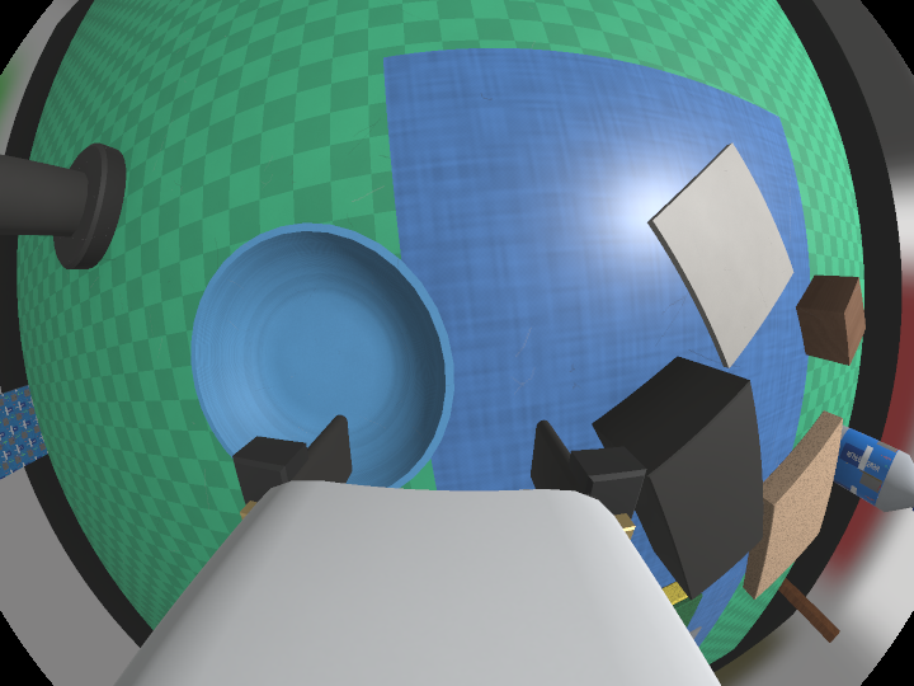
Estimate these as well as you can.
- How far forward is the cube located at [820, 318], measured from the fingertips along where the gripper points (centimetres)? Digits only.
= 2.7
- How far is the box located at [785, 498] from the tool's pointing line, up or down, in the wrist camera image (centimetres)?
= down by 9.0
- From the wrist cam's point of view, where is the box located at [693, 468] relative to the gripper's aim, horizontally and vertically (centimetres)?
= right by 9.6, then down by 1.1
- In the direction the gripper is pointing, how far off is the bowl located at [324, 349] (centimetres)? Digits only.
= 3.6
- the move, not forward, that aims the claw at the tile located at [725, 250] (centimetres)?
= right by 15.2, then up by 8.0
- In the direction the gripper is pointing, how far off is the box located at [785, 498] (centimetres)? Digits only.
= 2.2
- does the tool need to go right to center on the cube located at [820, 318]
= yes
